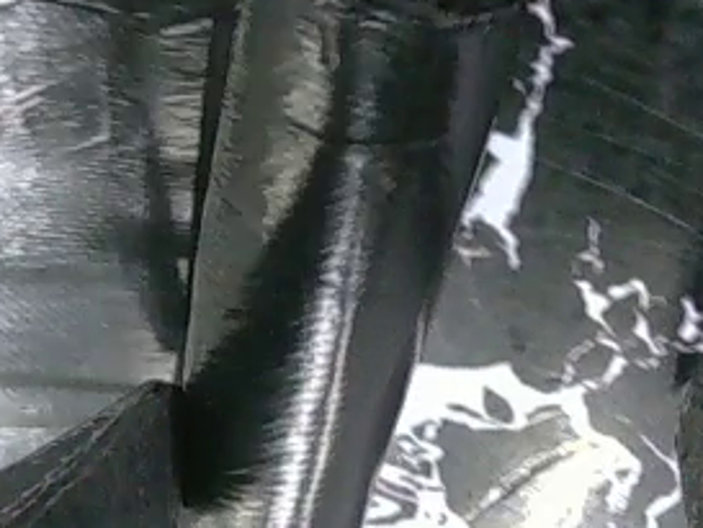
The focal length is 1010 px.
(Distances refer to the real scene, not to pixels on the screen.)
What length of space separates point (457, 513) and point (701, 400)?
0.185 ft

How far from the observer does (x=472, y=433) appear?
16.4 cm

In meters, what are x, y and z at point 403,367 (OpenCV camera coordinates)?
(0.007, 0.014, 0.135)

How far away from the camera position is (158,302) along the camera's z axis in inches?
6.07

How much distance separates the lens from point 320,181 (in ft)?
0.38

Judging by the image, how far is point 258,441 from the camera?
13.6 centimetres

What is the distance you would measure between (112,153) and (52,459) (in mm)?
45

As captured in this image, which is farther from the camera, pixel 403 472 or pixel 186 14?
pixel 403 472

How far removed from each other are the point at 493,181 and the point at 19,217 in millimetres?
68

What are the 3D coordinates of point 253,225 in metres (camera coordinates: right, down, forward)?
(-0.011, -0.005, 0.122)

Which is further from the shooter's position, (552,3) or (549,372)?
(549,372)

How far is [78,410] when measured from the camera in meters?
0.17

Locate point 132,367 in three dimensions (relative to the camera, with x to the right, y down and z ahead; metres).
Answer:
(-0.034, 0.016, 0.162)

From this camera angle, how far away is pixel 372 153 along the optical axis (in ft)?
0.37

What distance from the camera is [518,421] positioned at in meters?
0.16

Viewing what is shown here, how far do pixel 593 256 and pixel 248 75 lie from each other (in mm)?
55

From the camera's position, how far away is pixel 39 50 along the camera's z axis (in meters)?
0.13

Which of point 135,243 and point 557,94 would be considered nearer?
point 557,94

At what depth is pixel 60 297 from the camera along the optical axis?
15.6 centimetres

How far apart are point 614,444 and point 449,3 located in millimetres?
83

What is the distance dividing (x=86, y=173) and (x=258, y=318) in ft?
0.12

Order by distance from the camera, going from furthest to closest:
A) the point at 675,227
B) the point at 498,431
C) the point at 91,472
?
the point at 498,431 → the point at 675,227 → the point at 91,472

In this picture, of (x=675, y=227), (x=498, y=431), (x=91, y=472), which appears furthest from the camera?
(x=498, y=431)
